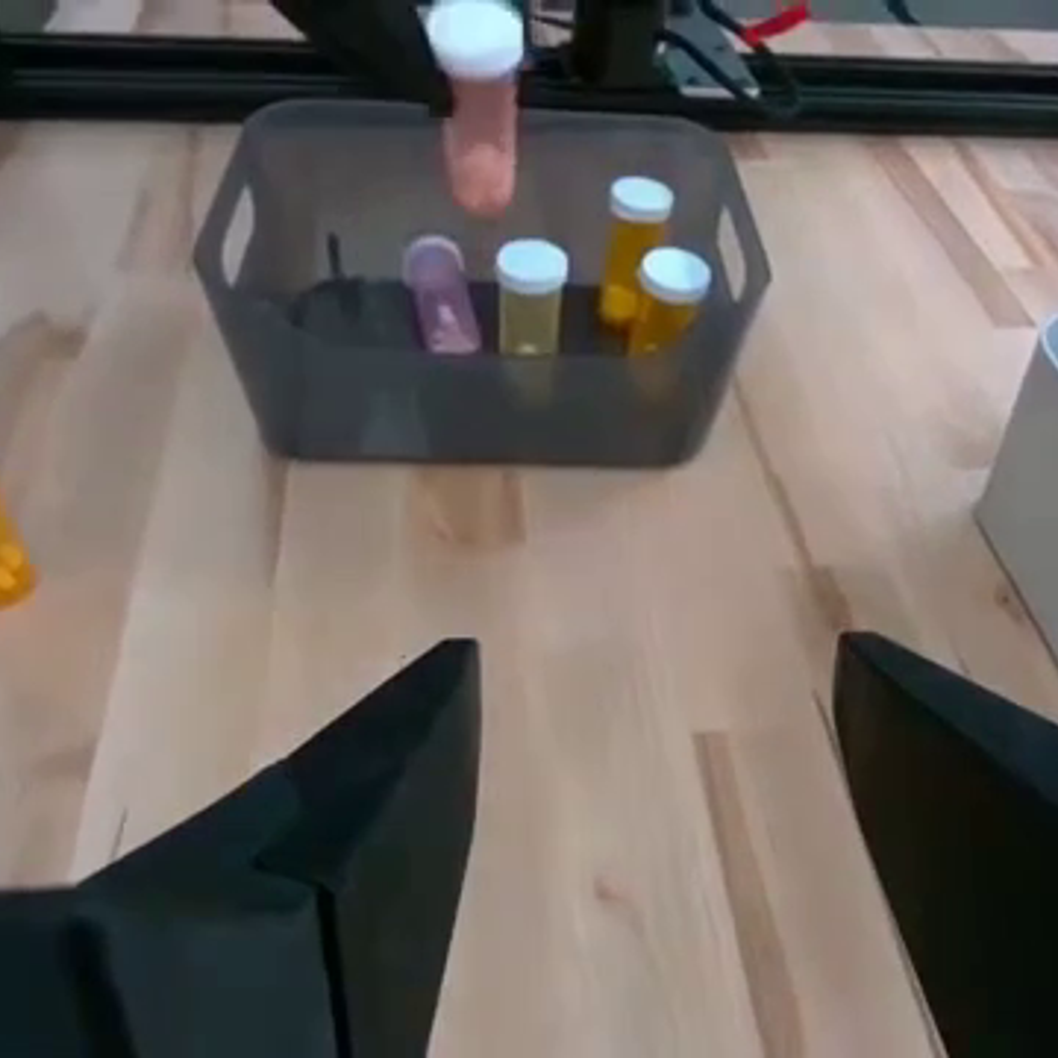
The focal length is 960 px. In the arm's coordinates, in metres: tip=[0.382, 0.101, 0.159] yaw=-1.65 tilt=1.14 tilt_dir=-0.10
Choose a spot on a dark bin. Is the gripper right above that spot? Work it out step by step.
Dark bin: at (336, 192)
Where the gripper would land: below the picture
Error right in the picture ≈ -0.115 m
Error up in the picture ≈ 0.327 m
Picture right, in the arm's axes = (cos(yaw), sin(yaw)) = (cos(-1.65), sin(-1.65)) = (-0.079, -0.997)
Picture up, in the arm's axes = (-sin(yaw), cos(yaw)) = (0.997, -0.079)
Move = error right × picture right + error up × picture up = -0.115 × (-0.079, -0.997) + 0.327 × (0.997, -0.079) = (0.335, 0.089) m
Goal = tip + move = (0.382, 0.101) + (0.335, 0.089) = (0.717, 0.190) m
Distance to move = √(0.335² + 0.089²) = 0.347 m
Lined up (within 0.02 m)? 0.347 ≥ 0.02, so no
